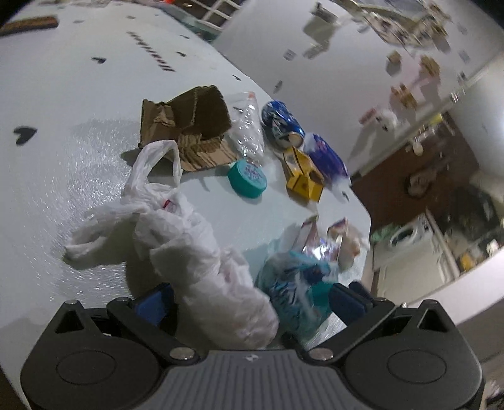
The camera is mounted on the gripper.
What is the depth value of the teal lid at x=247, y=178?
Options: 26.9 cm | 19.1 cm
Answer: 26.9 cm
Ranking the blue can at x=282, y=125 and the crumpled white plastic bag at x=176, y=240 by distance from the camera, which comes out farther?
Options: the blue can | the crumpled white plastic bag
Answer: the blue can
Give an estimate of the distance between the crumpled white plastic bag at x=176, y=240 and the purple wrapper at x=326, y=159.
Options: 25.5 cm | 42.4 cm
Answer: 42.4 cm
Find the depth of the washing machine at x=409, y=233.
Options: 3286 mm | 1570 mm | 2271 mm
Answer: 2271 mm
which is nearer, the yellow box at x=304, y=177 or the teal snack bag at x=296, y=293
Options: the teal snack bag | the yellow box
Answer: the teal snack bag
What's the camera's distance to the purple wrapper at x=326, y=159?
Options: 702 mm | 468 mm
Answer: 468 mm
